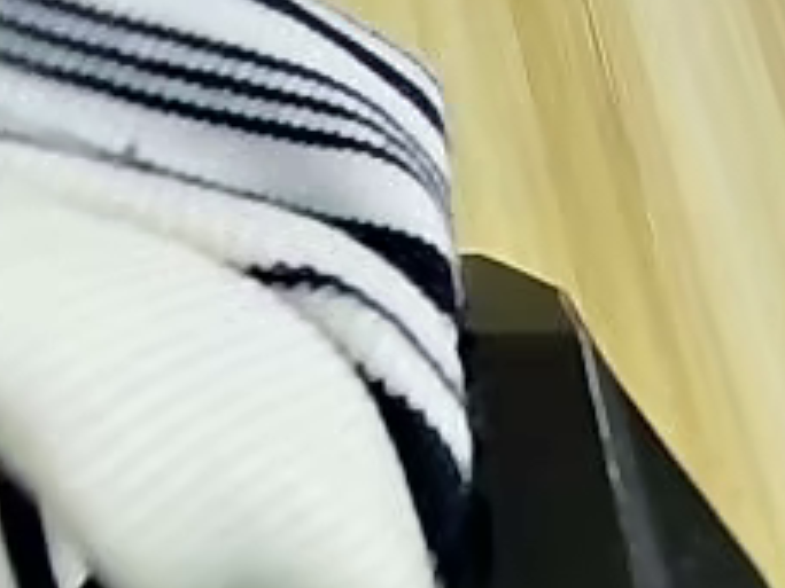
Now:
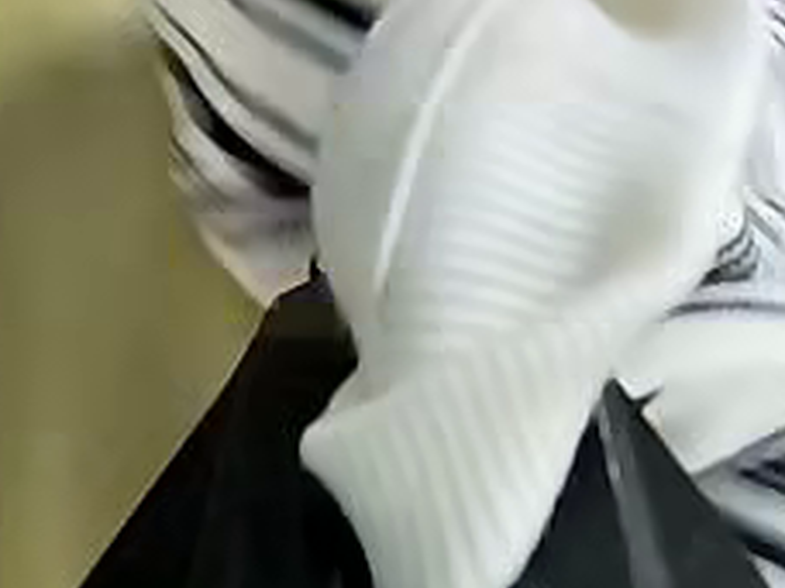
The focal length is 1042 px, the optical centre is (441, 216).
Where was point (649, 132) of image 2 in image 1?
moved
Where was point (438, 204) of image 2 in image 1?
moved
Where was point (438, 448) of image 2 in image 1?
moved
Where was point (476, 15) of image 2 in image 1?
moved
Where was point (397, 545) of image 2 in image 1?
moved
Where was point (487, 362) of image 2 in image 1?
moved
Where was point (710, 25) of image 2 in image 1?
moved
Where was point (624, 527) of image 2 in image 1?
on the gripper
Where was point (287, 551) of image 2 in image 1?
on the gripper
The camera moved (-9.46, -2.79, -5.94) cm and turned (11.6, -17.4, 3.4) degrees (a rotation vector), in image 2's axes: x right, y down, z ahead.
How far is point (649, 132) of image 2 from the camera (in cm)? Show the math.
Same point in image 1: it moved, so can't triangulate
Depth ≈ 7.1 cm
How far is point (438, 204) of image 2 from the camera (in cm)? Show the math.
Same point in image 1: it moved, so can't triangulate
Depth ≈ 6.4 cm
